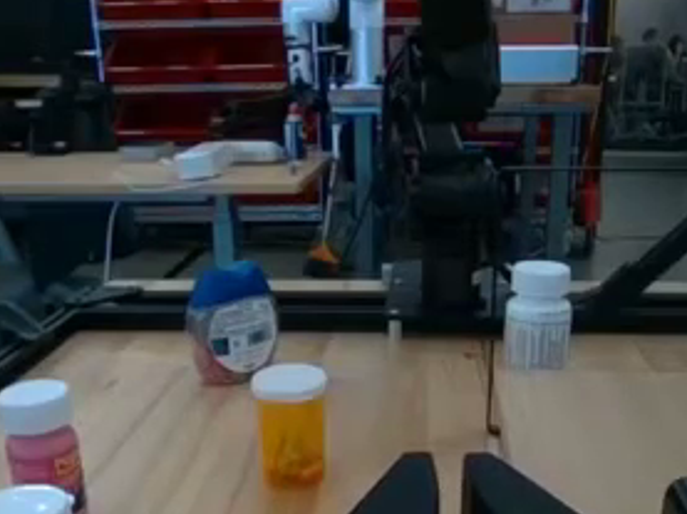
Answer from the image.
If the arm must grab whichever item is horizontally nearer the left edge of the image, which does it take, the blue-capped bottle at (231, 319) or the pink-capped bottle at (35, 435)? The pink-capped bottle
Going left to right through the image, is the blue-capped bottle at (231, 319) the first of the pink-capped bottle at (35, 435) and the blue-capped bottle at (231, 319) you would count? No
